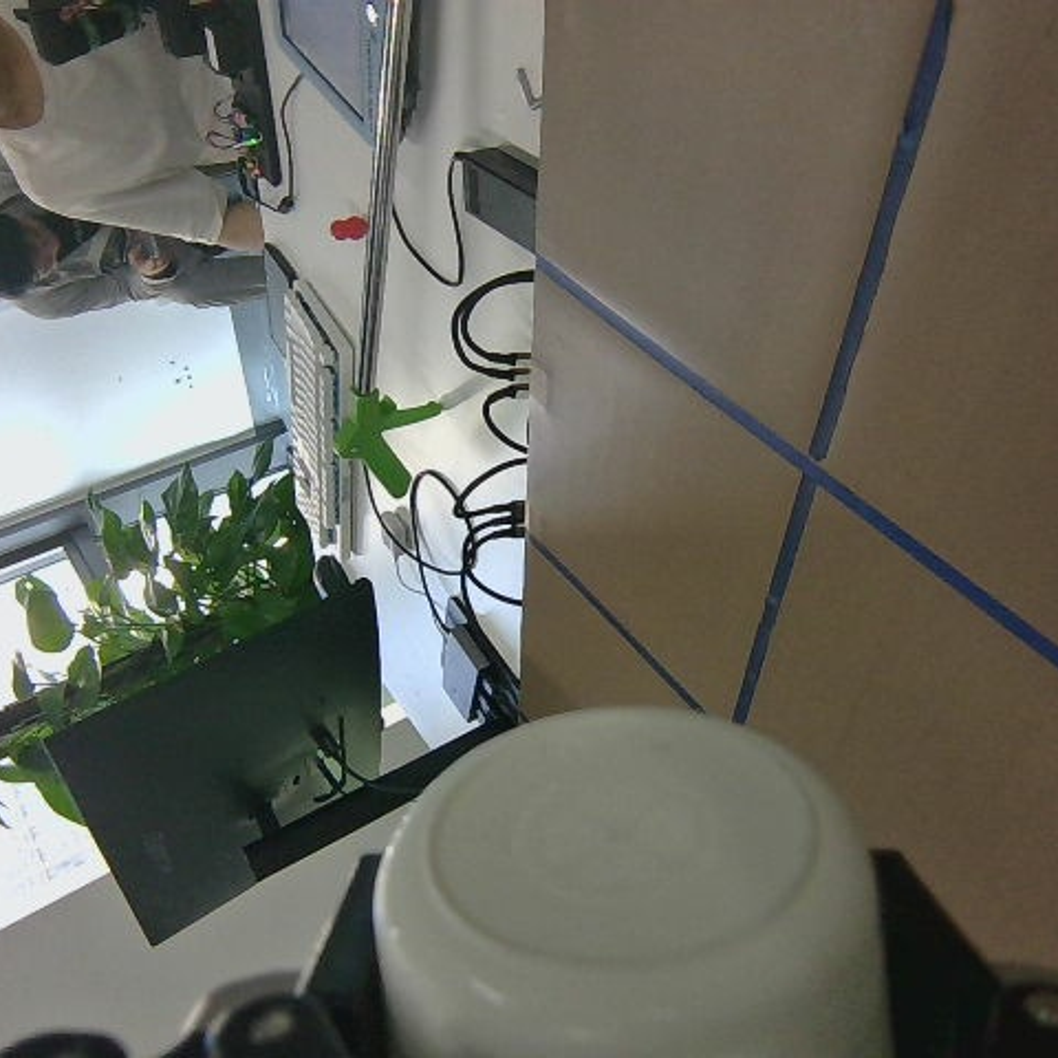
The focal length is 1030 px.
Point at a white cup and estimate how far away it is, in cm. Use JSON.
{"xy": [622, 882], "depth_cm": 10.9}
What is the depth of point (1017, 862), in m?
0.500
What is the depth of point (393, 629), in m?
1.447
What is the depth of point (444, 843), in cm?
11.8
